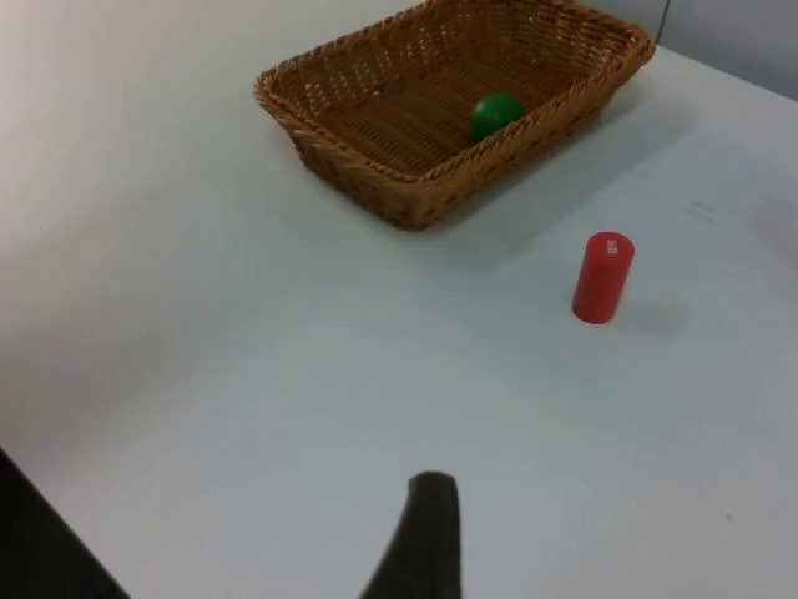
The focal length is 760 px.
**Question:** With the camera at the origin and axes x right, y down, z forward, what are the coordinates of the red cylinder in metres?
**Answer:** (0.133, -0.044, 0.475)

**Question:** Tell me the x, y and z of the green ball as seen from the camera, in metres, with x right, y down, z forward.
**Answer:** (0.075, -0.162, 0.589)

